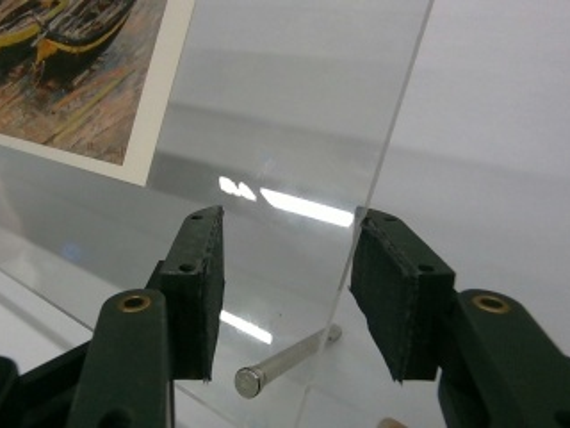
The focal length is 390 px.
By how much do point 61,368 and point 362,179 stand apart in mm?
170

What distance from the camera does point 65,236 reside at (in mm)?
218

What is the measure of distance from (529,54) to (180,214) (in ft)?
0.850

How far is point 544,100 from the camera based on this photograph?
9.50 inches

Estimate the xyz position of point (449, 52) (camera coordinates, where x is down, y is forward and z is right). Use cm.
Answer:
(-11.8, 29.2, 12.0)

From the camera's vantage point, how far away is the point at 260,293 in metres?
0.172

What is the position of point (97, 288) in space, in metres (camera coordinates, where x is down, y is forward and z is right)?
(0.038, 0.191, -0.097)

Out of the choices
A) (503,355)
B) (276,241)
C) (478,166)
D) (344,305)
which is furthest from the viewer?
(478,166)

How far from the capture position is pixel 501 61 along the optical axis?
0.275m

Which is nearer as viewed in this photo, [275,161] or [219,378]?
[219,378]

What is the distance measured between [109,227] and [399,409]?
0.173 m

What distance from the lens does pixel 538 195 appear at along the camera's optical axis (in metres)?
0.195

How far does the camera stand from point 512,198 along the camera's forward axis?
0.196 metres

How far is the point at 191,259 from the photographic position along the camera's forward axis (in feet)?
0.266

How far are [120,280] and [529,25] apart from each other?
13.29 inches

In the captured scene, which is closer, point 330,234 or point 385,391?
point 385,391

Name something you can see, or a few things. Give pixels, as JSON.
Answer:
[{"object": "matching pin", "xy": [282, 362]}]

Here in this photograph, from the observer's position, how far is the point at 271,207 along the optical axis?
0.663 ft
